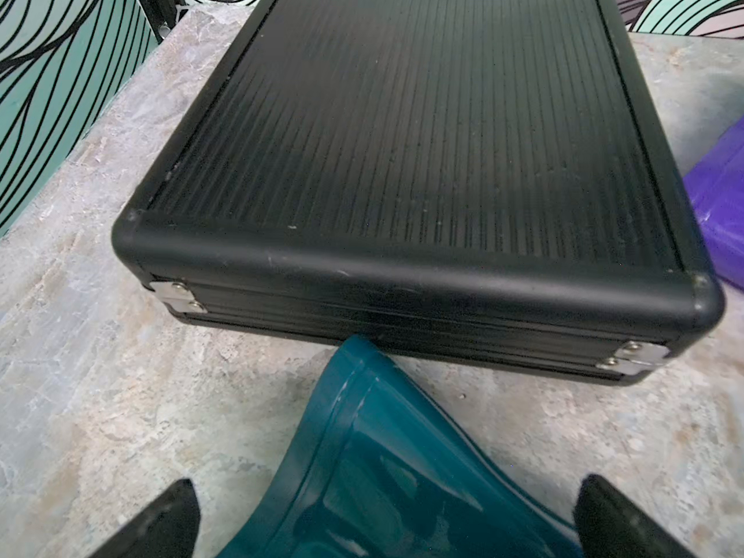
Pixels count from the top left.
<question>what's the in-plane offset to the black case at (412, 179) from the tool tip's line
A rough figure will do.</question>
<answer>Right: 0 inches; up: 2 inches</answer>
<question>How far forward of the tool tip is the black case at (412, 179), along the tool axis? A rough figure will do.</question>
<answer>3 inches</answer>
